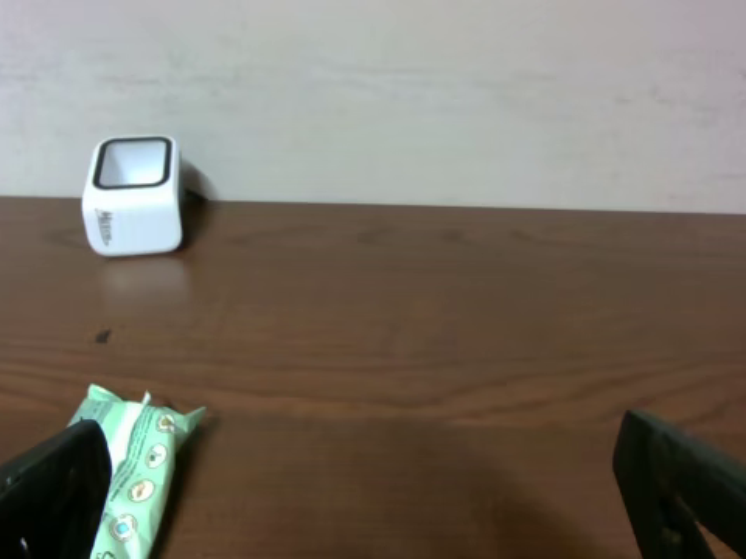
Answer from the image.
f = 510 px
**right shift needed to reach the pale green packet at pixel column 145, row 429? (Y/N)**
N

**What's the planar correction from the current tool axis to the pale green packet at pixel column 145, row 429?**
Left 11.0cm and down 11.1cm.

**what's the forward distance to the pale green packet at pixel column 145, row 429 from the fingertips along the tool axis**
Approx. 13.4cm.

